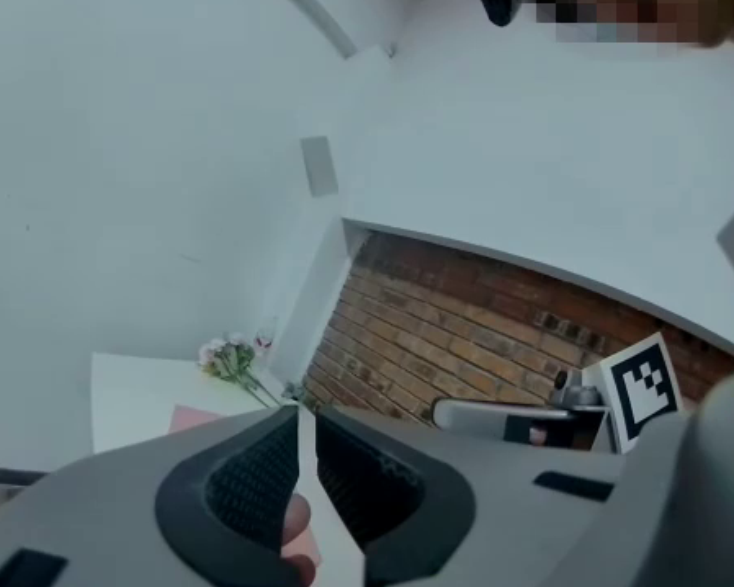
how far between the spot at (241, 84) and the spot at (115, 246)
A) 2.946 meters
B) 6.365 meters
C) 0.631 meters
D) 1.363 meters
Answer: C)
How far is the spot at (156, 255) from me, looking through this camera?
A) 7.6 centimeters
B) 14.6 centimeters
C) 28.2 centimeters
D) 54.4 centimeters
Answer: D)
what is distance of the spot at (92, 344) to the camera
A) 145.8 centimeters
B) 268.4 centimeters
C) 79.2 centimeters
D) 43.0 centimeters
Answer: D)
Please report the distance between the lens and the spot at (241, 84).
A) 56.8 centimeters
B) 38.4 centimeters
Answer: A)
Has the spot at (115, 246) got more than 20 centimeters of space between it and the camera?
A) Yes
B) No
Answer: A)
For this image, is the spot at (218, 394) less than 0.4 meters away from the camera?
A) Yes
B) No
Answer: B)
